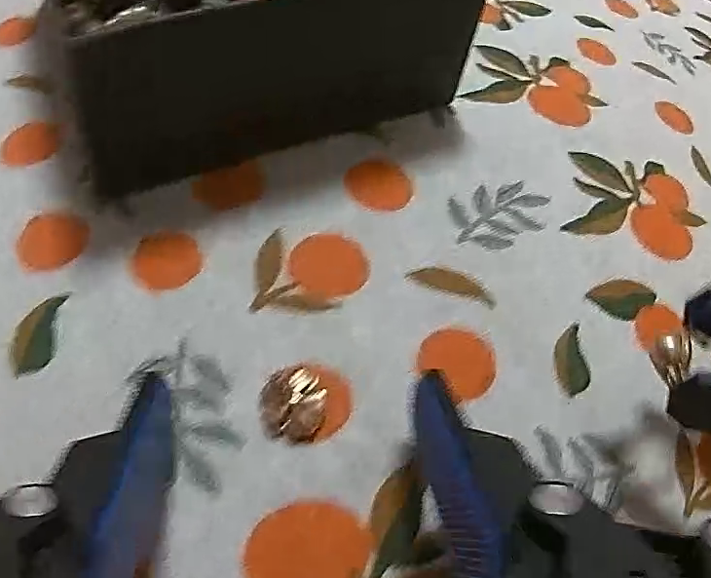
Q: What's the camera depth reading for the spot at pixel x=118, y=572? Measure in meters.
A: 0.073 m
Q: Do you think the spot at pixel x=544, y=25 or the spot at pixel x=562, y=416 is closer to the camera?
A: The spot at pixel x=562, y=416
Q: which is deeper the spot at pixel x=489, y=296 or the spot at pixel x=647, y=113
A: The spot at pixel x=647, y=113
